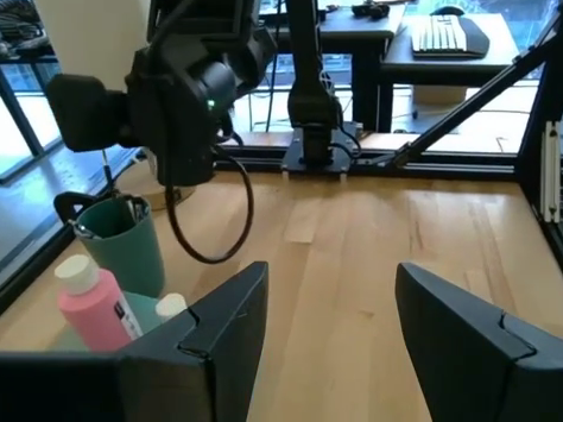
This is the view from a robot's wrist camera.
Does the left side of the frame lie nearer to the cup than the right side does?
yes

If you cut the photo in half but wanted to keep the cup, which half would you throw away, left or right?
right

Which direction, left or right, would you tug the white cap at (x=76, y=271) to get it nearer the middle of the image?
right

